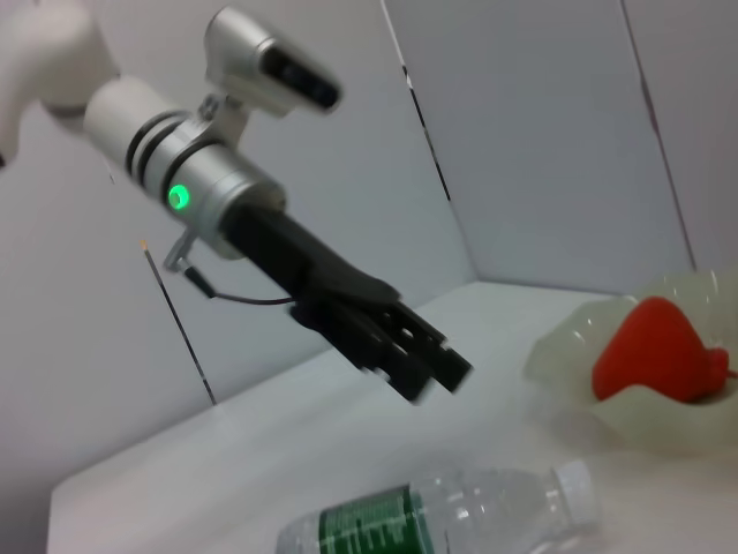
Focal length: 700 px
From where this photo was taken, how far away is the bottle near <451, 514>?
14.8 inches
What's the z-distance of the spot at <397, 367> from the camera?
15.4 inches
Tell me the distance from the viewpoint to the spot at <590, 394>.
19.8 inches
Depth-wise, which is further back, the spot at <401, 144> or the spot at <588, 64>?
the spot at <401, 144>
